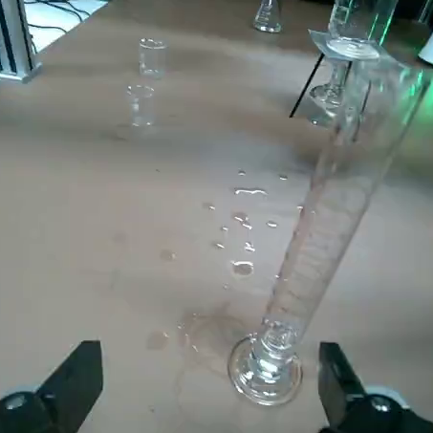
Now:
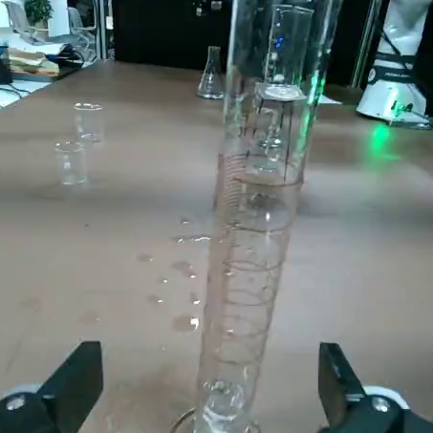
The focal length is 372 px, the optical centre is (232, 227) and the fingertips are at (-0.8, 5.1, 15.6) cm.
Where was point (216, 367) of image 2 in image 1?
[276, 311]
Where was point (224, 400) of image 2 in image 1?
[278, 334]
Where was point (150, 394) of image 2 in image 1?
[217, 320]
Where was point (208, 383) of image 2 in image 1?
[269, 321]
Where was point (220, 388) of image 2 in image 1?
[276, 325]
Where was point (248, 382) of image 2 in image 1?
[300, 324]
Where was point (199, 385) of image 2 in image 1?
[262, 322]
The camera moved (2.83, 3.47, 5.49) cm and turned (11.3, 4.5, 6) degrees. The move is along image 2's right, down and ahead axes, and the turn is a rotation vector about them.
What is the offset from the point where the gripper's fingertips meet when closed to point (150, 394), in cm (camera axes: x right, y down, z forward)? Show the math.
Match in image 1: (217, 320)
Lens distortion: small
Corrected for the turn = (217, 320) rotated by (-11.3, -4.5, -6) degrees = (200, 407)
Disparity in x = 200 - 150 = 50 px
Pixels from centre = 200 - 232 = -32 px
Depth = (focal length · move right - pixels from centre · move ahead) / disparity = (372 · 2.83 - (-32) · 5.49) / 50 = (1052.76 - (-175.68)) / 50 = 1228.44 / 50 = 24.6 cm
Right of the camera ≈ -5.4 cm
Down from the camera ≈ 11.2 cm
From the fingertips = (right, down, depth) - fingertips = (-5.4, 11.2, 24.6) - (-0.8, 5.1, 15.6) = (-4.6, 6.1, 9.0) cm
Would the fingertips close on that exact spot? no
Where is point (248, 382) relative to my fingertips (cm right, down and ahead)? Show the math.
Match in image 1: (300, 324)
Lens distortion: small
Corrected for the turn = (300, 324) rotated by (-11.3, -4.5, -6) degrees = (288, 399)
Disparity in x = 288 - 248 = 40 px
Pixels from centre = 288 - 232 = 56 px
Depth = (focal length · move right - pixels from centre · move ahead) / disparity = (372 · 2.83 - 56 · 5.49) / 40 = (1052.76 - 307.44) / 40 = 745.32 / 40 = 18.6 cm
Right of the camera = (x - centre x) · depth / focal length = (248 - 232) · 18.6 / 372 = 0.8 cm
Down from the camera = (y - centre y) · depth / focal length = (382 - 227) · 18.6 / 372 = 7.8 cm
From the fingertips = (right, down, depth) - fingertips = (0.8, 7.8, 18.6) - (-0.8, 5.1, 15.6) = (1.6, 2.7, 3.0) cm
Would the fingertips close on that exact spot? no
